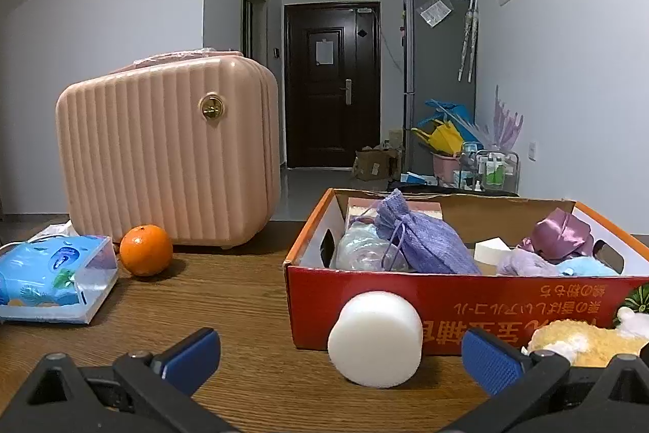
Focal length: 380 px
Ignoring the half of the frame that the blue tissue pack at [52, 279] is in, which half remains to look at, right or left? right
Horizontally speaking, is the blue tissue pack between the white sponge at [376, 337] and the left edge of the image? yes
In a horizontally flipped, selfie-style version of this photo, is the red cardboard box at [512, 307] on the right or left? left
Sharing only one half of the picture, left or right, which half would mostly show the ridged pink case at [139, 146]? left
